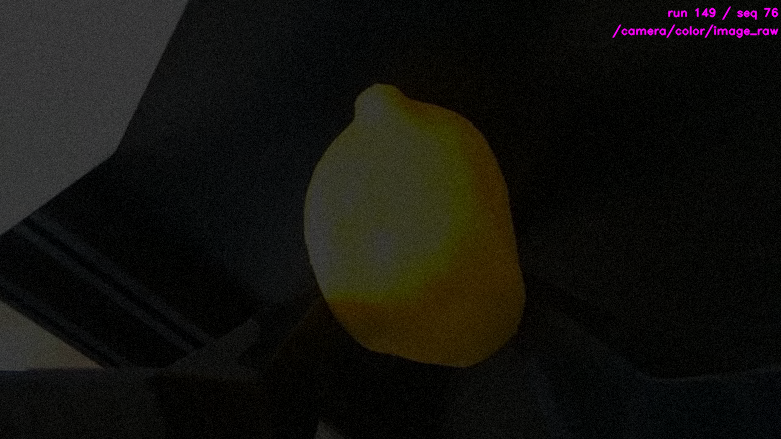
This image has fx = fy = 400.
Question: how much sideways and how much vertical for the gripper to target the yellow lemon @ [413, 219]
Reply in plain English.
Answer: The planar move that aligns the end effector with the yellow lemon @ [413, 219] is 0.6 cm left and 3.1 cm up.

